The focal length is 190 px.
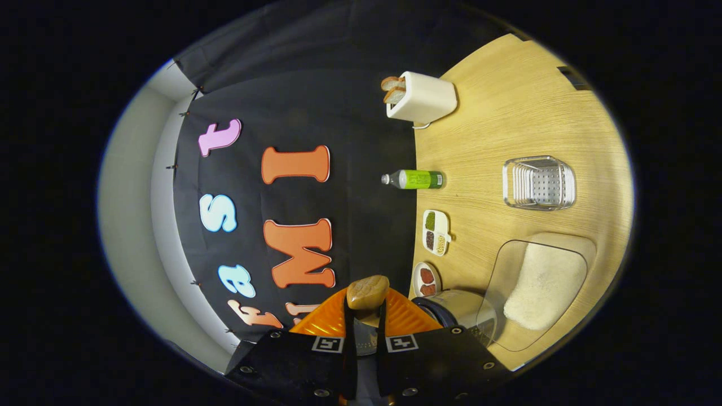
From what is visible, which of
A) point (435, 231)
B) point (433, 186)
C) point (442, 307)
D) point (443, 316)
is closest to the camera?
point (443, 316)

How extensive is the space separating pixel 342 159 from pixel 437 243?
20.66 inches

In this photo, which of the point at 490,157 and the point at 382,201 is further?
the point at 382,201

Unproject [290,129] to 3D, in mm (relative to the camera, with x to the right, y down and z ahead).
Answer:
(-311, -381, 662)

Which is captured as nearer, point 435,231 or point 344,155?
point 435,231

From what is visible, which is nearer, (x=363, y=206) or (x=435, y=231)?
(x=435, y=231)

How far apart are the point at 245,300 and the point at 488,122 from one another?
1330 millimetres

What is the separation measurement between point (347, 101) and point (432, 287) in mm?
936

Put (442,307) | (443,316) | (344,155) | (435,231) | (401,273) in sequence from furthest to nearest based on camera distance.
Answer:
(401,273) → (344,155) → (435,231) → (442,307) → (443,316)

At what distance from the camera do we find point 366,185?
75.1cm

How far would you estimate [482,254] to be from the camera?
0.377 m

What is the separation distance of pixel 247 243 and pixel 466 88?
1048mm

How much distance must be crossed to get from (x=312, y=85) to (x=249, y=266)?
103.3 cm

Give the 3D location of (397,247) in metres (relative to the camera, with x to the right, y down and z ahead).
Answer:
(0.164, 0.214, 0.816)

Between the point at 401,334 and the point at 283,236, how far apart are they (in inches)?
29.31

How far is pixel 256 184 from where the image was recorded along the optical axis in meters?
0.675

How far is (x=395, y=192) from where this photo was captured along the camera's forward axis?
774 millimetres

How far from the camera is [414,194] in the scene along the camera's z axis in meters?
0.789

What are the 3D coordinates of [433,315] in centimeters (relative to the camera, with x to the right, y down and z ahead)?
(13.3, 22.9, 26.0)

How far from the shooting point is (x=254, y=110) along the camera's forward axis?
613mm

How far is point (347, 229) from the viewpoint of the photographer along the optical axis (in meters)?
0.764

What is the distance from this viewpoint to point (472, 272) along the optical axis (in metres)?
0.408

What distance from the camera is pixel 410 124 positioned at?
737 mm
